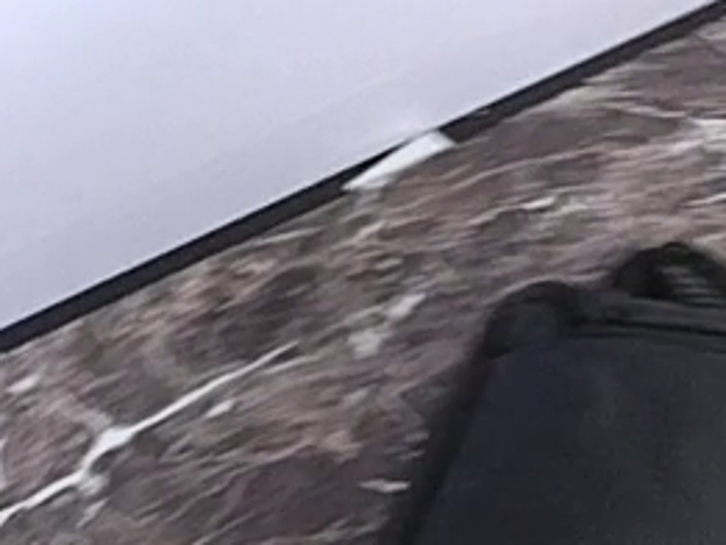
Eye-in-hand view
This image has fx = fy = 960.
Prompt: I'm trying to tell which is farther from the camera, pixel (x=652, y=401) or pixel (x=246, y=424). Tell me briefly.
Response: I think pixel (x=246, y=424).

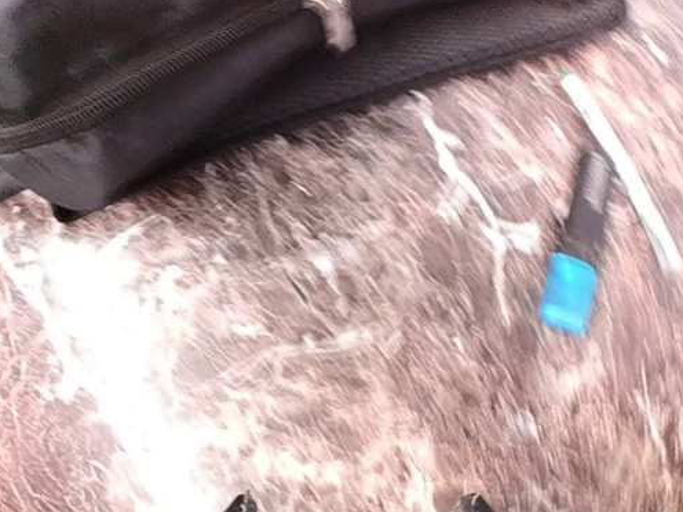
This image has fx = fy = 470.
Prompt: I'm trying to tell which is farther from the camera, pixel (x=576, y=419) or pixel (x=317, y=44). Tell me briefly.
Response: I think pixel (x=576, y=419).

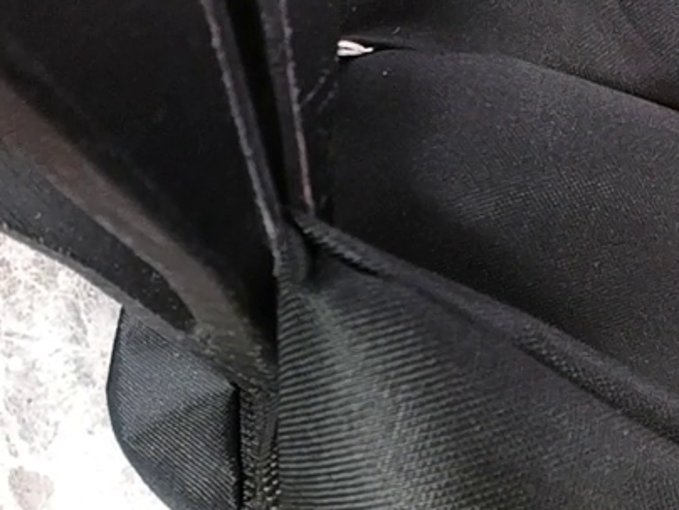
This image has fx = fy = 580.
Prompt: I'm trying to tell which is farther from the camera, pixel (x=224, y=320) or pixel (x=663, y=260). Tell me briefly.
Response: I think pixel (x=663, y=260).

